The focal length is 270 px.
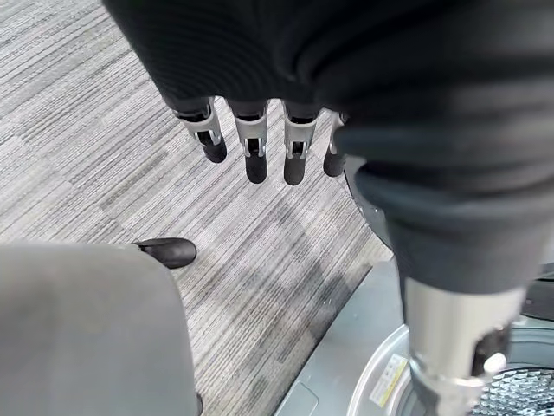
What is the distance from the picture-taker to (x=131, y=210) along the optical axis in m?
0.54

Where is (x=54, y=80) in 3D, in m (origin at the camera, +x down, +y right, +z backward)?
(-0.279, -0.444, -0.524)

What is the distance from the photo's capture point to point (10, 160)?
19.16 inches

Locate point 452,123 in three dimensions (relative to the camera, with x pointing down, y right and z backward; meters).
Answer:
(-0.018, 0.031, -0.050)

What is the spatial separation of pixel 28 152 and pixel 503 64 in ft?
2.25

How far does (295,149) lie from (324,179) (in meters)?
0.54

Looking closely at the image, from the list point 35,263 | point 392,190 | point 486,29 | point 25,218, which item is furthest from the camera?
point 25,218

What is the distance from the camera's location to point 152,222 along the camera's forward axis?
1.803 feet

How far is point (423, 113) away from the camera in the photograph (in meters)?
0.05

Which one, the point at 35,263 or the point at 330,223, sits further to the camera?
the point at 330,223

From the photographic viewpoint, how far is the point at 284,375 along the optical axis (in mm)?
621

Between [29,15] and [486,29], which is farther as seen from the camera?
[29,15]

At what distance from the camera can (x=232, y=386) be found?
1.888 feet

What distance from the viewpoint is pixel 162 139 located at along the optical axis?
569 millimetres

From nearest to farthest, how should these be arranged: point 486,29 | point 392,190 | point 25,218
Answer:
point 486,29 → point 392,190 → point 25,218

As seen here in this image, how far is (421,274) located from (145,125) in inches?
24.53

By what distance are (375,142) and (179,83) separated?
0.06 meters

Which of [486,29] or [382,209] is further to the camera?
[382,209]

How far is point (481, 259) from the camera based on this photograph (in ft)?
0.21

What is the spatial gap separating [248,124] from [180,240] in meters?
0.45

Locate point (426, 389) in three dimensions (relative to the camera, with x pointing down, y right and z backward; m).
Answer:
(0.055, 0.047, -0.090)

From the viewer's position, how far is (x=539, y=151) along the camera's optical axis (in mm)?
50

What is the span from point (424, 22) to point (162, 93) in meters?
0.09
